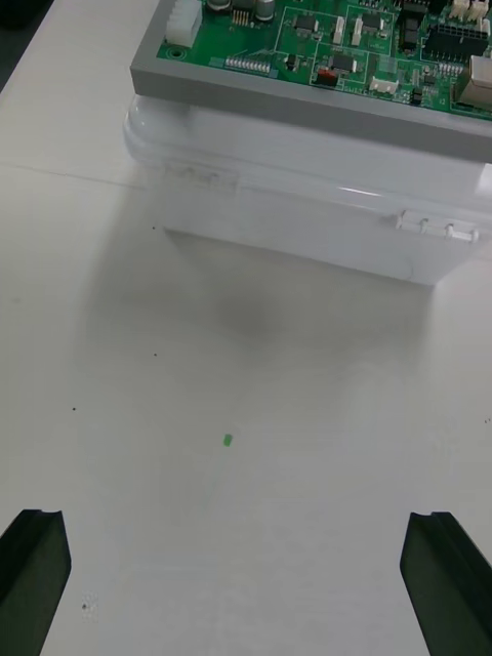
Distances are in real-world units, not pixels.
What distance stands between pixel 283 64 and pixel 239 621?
31.7cm

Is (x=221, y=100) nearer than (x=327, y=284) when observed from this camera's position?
Yes

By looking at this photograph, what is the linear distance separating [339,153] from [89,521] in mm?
273

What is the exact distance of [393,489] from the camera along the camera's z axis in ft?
0.919

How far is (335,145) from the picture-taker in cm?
21.5

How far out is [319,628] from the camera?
0.248 meters

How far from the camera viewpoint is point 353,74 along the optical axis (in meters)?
0.196

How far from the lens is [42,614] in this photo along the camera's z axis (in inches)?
3.26

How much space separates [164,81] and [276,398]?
211 millimetres

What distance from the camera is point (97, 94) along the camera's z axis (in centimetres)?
39.3

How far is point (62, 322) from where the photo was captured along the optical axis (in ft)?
1.011

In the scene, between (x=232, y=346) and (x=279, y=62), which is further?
(x=232, y=346)

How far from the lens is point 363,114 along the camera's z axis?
0.188 metres

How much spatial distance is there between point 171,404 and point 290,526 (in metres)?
0.116

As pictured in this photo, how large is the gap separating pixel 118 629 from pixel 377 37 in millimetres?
366

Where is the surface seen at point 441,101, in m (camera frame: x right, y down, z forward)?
(0.097, -0.110, 0.192)

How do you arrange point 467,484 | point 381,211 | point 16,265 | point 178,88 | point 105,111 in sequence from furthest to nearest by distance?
point 105,111, point 16,265, point 467,484, point 381,211, point 178,88

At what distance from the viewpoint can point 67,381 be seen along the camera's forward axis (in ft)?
0.961

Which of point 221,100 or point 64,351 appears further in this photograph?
point 64,351

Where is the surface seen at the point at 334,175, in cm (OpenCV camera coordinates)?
(5.5, -8.9, 23.3)

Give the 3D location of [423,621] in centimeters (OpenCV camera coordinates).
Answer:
(4.2, 6.8, 9.2)

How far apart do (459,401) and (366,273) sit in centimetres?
12.4

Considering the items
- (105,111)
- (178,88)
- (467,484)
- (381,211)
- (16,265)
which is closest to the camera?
(178,88)
